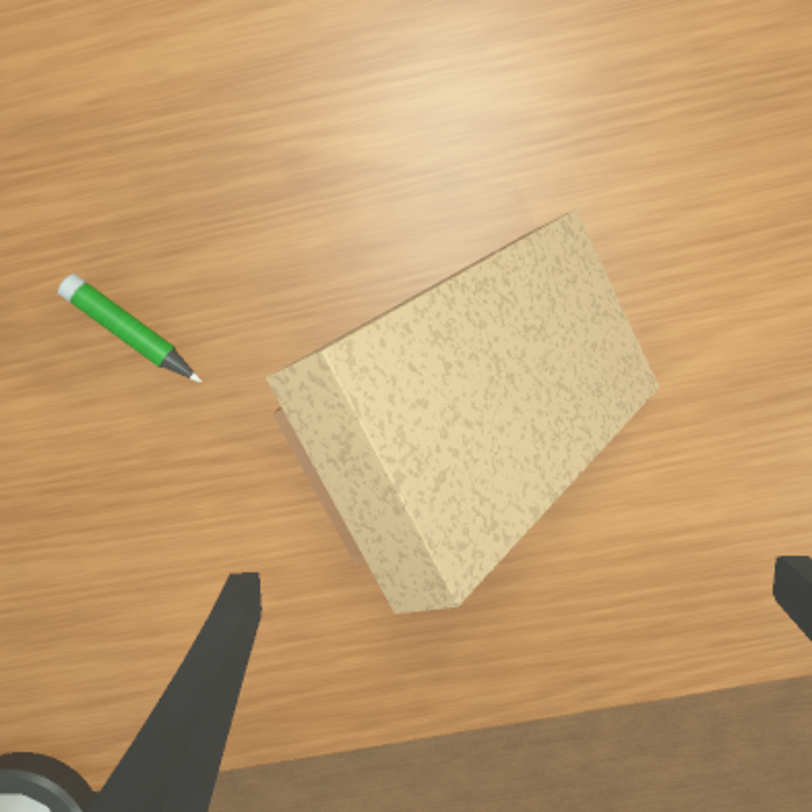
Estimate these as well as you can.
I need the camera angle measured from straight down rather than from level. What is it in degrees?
11°
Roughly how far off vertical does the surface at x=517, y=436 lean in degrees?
38°
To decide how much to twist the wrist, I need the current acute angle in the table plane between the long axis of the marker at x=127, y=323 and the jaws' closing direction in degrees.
38°
